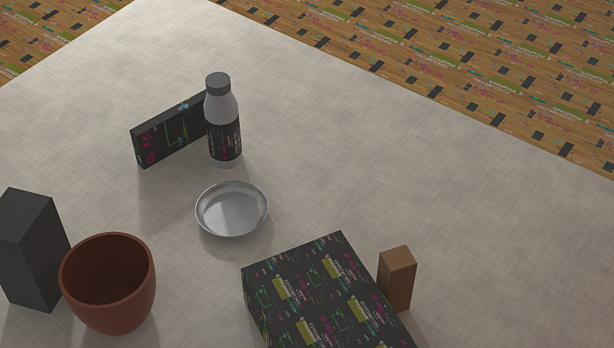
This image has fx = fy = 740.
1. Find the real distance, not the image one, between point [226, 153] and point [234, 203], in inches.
3 in.
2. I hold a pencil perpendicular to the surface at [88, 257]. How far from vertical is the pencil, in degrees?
85°.
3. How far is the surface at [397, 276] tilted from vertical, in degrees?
0°.
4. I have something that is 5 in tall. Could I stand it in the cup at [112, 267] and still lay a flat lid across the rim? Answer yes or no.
No.
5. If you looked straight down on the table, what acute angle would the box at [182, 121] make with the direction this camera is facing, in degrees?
48°.
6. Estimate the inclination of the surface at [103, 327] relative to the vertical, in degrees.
11°.
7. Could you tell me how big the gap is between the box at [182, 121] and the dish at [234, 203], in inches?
4 in.
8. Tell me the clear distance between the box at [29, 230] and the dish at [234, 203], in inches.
6 in.
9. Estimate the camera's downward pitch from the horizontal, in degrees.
47°.
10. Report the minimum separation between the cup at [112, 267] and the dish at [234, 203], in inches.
4 in.
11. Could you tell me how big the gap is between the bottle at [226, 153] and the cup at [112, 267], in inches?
7 in.
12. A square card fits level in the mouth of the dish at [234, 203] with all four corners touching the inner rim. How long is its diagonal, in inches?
3 in.
